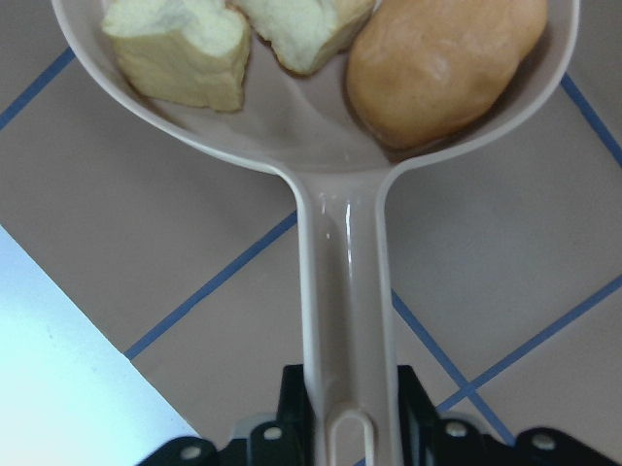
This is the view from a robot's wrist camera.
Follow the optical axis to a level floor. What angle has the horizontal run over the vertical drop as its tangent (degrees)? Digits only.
9
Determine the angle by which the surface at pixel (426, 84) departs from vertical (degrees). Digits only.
70
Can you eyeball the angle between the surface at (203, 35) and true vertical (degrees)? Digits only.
60
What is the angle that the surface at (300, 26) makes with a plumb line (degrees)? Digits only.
75
